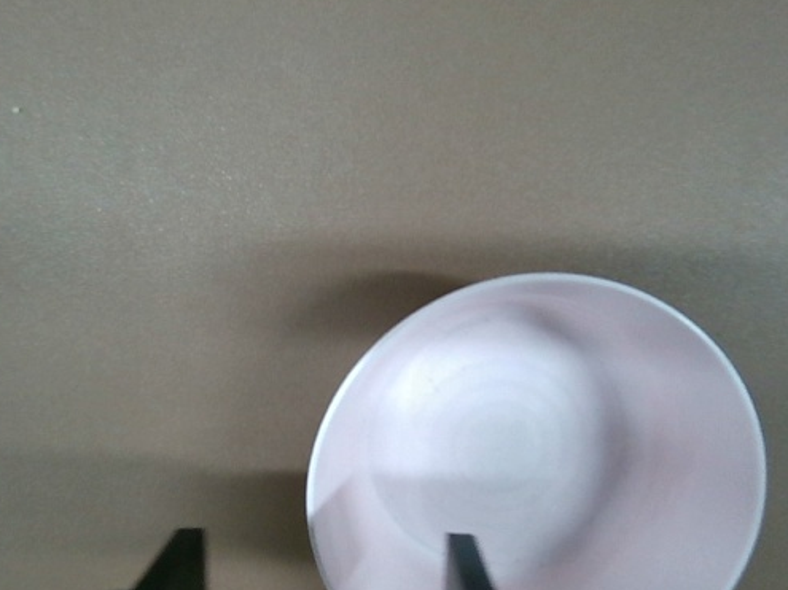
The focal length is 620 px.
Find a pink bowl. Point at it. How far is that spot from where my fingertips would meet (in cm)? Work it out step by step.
Where the fingertips would meet: pixel (324, 585), depth: about 16.4 cm
Pink bowl: pixel (550, 458), depth: about 19.9 cm
Ahead = object depth - fingertip depth = 19.9 - 16.4 = 3.5 cm
Right of the fingertips: about 7.1 cm
Down from the fingertips: about -2.8 cm
Distance = sqrt(ahead^2 + right^2 + down^2) = sqrt(3.5^2 + 7.1^2 + (-2.8)^2) = 8.4 cm
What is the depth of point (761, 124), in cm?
19.0
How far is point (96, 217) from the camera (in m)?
0.190
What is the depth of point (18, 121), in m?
0.185
